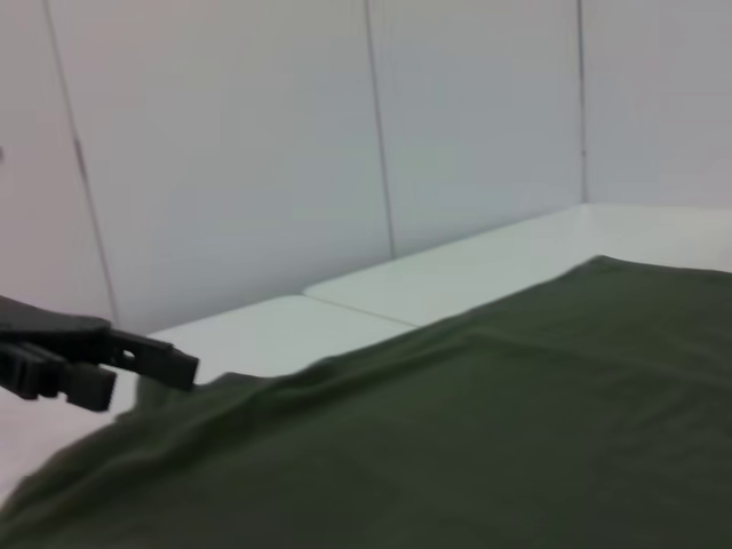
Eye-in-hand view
Could you estimate how far pixel (699,103) is from the camera?
40.8 inches.
Range to pixel (221,257)?
35.6 inches.
What's the camera depth reading for pixel (604,485)?
15.2 inches.
Give me the range from the camera to pixel (538,302).
28.4 inches.
Report the depth value at pixel (184,514).
16.3 inches.
how far away is pixel (554,57) from the camera in this shot
45.4 inches.
depth of pixel (456,300)
30.5 inches.
